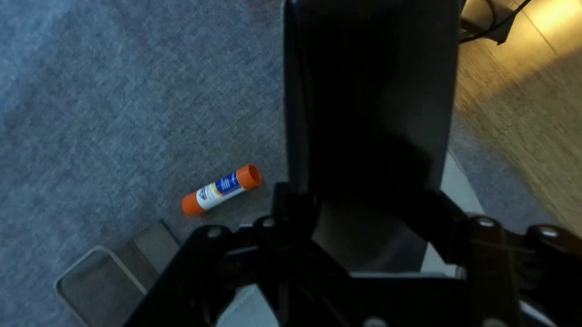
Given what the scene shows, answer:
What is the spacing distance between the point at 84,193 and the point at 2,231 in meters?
0.12

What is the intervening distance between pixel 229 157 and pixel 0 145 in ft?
0.99

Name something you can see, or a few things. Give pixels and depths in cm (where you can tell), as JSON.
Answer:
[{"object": "black case", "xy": [373, 91]}, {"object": "bed", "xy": [113, 113], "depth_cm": 42.2}]

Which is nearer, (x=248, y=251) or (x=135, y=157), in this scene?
(x=248, y=251)

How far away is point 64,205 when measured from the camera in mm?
443

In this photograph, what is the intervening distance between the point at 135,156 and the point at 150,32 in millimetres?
154

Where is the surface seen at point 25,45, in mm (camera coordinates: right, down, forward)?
(-330, -148, 412)

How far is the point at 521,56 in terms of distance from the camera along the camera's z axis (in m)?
0.92

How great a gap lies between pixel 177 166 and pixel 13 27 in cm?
26.3

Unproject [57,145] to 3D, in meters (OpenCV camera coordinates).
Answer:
(-0.309, -0.026, 0.437)

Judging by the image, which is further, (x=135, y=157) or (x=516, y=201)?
(x=516, y=201)

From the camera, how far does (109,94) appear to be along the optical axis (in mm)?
417

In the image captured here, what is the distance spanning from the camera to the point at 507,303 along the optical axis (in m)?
0.07

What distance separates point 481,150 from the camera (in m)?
0.50

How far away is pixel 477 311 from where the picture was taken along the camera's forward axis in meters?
0.07

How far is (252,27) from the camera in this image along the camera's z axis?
397mm

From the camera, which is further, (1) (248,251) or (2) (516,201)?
(2) (516,201)

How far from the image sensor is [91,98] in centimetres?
42.1
